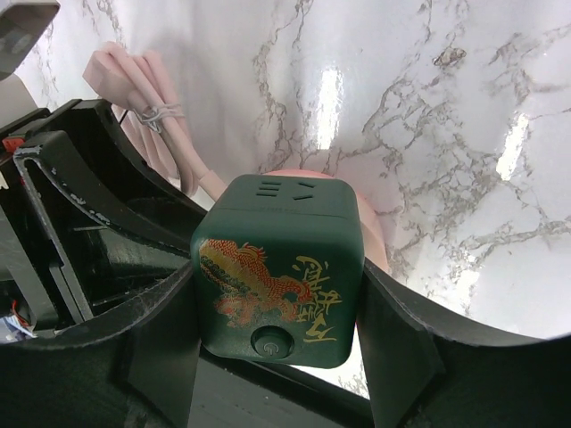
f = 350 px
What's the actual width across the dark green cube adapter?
5.5 centimeters
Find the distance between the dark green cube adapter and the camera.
10.9 centimeters
